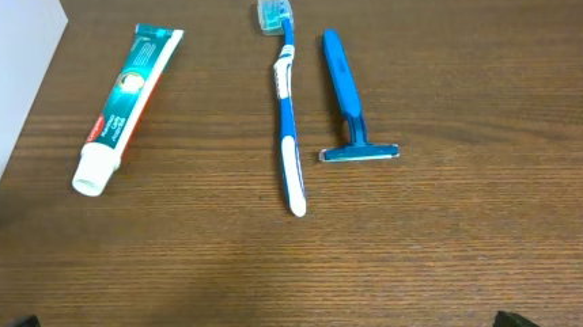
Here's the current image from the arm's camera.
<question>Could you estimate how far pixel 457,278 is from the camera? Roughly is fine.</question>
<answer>0.22 m</answer>
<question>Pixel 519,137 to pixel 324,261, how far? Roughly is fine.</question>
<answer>0.15 m</answer>
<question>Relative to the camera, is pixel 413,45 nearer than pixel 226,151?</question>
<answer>no</answer>
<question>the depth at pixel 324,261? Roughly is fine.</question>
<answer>0.22 m</answer>
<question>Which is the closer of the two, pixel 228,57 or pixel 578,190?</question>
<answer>pixel 578,190</answer>
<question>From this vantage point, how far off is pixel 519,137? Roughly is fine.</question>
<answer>0.27 m</answer>
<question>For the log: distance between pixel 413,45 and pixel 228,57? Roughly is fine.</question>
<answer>0.13 m</answer>
